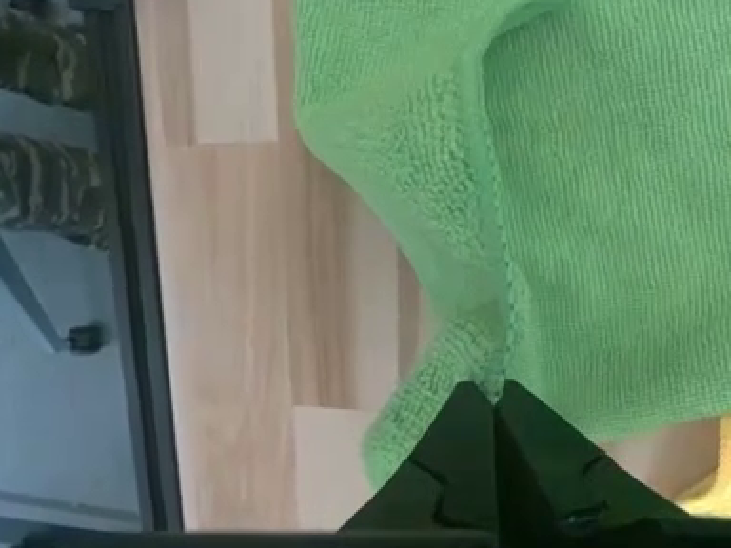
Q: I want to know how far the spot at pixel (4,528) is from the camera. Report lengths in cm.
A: 141.2
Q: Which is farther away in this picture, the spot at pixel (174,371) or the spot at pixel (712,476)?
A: spot at pixel (174,371)
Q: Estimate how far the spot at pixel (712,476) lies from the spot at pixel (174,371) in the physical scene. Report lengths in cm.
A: 20.5
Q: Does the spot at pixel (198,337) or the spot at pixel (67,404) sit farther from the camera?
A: spot at pixel (67,404)
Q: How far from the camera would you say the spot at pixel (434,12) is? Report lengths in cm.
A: 19.4
